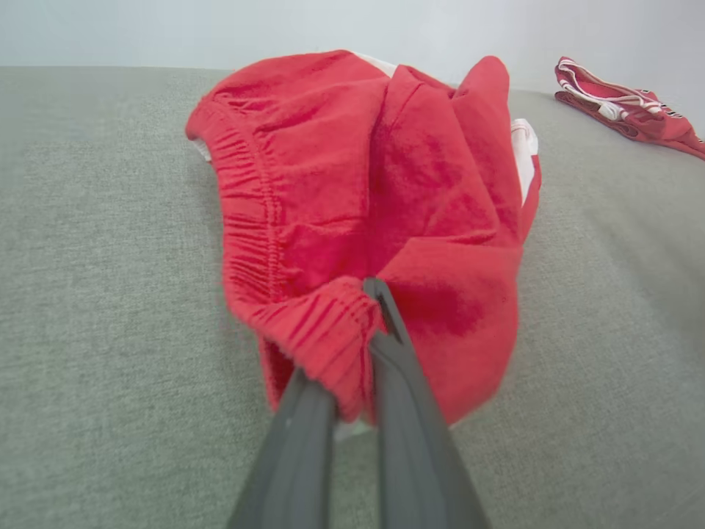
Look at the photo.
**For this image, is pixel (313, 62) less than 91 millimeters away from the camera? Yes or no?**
No

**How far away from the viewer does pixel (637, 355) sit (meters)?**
Roughly 0.185 meters from the viewpoint.

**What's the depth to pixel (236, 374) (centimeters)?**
13.9 centimeters from the camera.

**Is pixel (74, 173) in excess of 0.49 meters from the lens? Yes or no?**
No

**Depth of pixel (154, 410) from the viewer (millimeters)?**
I'd estimate 125 millimeters.

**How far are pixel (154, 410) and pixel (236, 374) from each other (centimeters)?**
They're about 3.0 centimeters apart.

